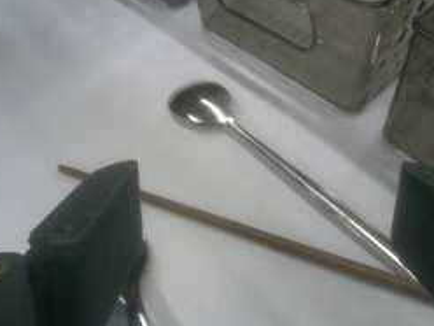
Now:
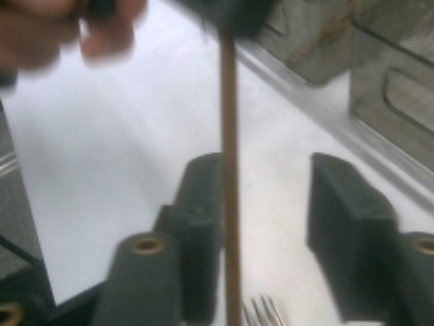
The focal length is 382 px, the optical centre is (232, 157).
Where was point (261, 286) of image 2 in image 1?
hidden
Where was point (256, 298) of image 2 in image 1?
hidden
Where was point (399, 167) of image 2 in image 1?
[242, 66]
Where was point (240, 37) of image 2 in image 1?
moved
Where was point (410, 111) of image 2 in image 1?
[256, 20]
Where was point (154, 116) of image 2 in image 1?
[17, 48]
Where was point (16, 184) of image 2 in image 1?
out of view
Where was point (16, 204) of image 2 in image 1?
out of view
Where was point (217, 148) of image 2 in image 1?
[78, 68]
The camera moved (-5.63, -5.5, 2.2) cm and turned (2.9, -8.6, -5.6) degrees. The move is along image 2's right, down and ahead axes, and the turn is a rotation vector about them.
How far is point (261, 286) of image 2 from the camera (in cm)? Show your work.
Same point in image 1: hidden, so can't triangulate
Depth by eye ≈ 21.6 cm
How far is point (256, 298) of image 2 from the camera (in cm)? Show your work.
Same point in image 1: hidden, so can't triangulate
Depth by eye ≈ 21.2 cm
